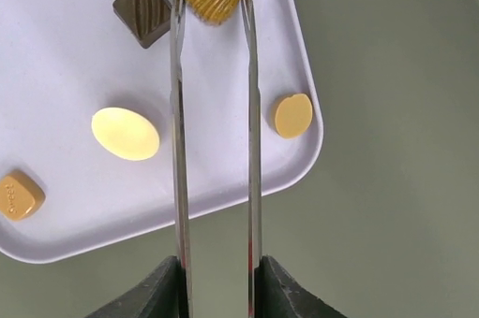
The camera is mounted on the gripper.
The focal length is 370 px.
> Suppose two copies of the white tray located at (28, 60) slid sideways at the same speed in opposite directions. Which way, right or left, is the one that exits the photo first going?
left
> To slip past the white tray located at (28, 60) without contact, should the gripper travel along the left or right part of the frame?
right
